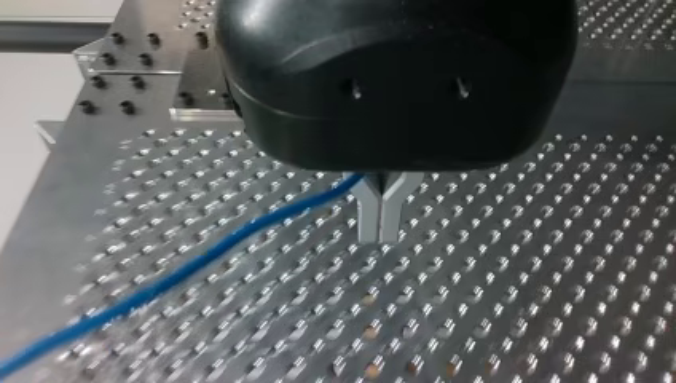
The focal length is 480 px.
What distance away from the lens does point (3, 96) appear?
413mm

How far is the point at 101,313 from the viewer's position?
0.255 m

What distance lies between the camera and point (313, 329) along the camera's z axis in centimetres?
25.9

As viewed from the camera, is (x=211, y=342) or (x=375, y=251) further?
(x=375, y=251)

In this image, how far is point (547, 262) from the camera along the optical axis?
29.4 centimetres

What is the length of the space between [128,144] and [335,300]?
0.189 meters

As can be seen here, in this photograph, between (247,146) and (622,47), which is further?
(622,47)

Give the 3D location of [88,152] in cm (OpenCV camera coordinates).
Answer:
(-17.5, -3.7, 33.4)

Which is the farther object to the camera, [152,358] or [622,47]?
[622,47]

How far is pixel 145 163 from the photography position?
0.329 meters

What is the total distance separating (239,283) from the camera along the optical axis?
0.275 metres

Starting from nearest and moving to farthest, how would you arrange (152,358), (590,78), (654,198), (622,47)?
(152,358)
(654,198)
(590,78)
(622,47)

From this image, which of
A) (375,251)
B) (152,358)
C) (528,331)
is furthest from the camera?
(375,251)

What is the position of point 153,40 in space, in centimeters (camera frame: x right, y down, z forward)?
(-16.2, -14.2, 41.6)

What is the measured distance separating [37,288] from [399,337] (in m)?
0.200

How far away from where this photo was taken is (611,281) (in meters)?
0.288

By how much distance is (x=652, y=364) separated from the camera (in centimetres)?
25.7

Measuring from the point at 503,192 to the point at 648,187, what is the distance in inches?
4.17

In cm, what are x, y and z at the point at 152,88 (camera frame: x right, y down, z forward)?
(-14.9, -9.2, 38.0)

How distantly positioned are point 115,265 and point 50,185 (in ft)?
0.272

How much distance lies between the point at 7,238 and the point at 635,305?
1.207 ft

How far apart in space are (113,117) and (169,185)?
0.280ft

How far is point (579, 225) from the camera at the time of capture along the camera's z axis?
313mm
